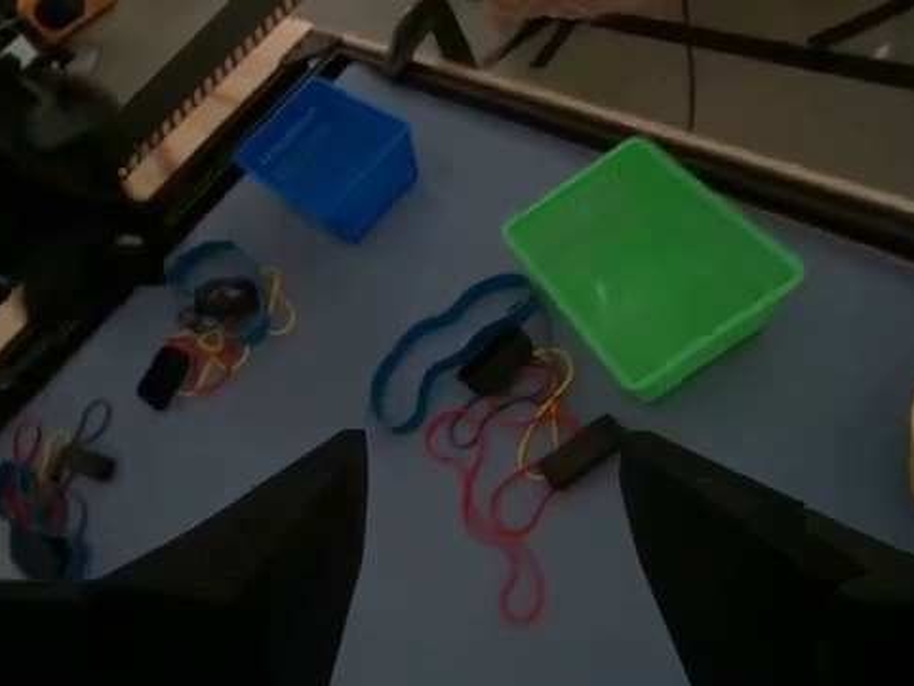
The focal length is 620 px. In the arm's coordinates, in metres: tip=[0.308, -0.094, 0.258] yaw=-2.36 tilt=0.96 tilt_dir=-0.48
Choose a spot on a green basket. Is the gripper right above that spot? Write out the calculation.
Green basket: at (659, 269)
Where the gripper would land: (672, 623)
Error right in the picture ≈ 0.032 m, after correcting for the viewing angle (in raw pixels, the point is left of the landing spot)
Error up in the picture ≈ 0.218 m
Picture right, in the arm's axes = (cos(yaw), sin(yaw)) = (cos(-2.36), sin(-2.36)) = (-0.710, -0.704)
Picture up, in the arm's axes = (-sin(yaw), cos(yaw)) = (0.704, -0.710)
Move = error right × picture right + error up × picture up = 0.032 × (-0.710, -0.704) + 0.218 × (0.704, -0.710) = (0.131, -0.177) m
Target = tip + move = (0.308, -0.094) + (0.131, -0.177) = (0.439, -0.271) m
Distance to move = √(0.131² + (-0.177)²) = 0.220 m
Lined up (within 0.02 m)? 0.220 ≥ 0.02, so no
